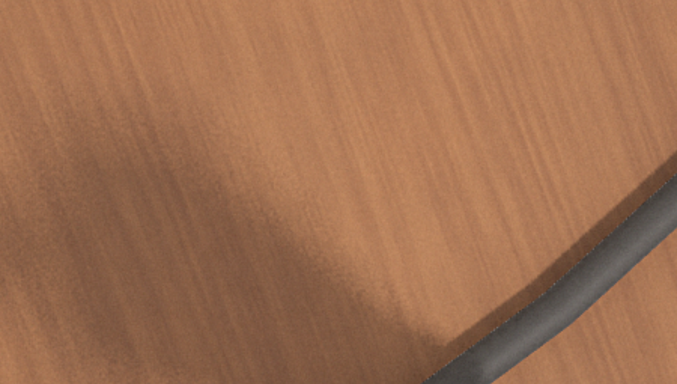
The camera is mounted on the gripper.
Operator: What is the true 3D distance from the spot at (x=673, y=48) to the spot at (x=81, y=333) (centimeters)? Number only.
Robot: 10.7
Operator: What is the true 3D distance from the spot at (x=121, y=158) to the spot at (x=664, y=213) (centimeters)? Number only.
Robot: 8.7
Operator: What is the true 3D distance from the spot at (x=354, y=59) to the spot at (x=659, y=176) (centimeters)? Number only.
Robot: 5.5
Operator: Camera distance of the spot at (x=673, y=48) (centimeters)? Number only.
Robot: 17.7
Operator: Need depth of the spot at (x=81, y=333) from the camera. (in centimeters) Number only.
Robot: 16.1
Operator: does the spot at (x=178, y=286) sit further than 22 cm away from the lens
True or false?
Robot: false
